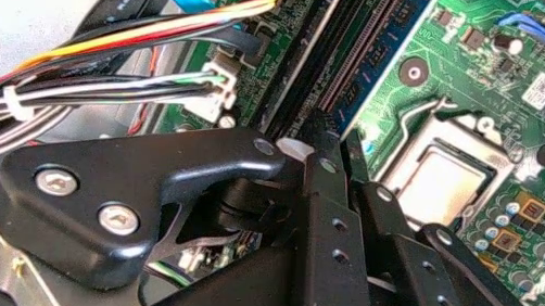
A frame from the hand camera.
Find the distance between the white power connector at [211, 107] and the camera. approx. 5.9 in
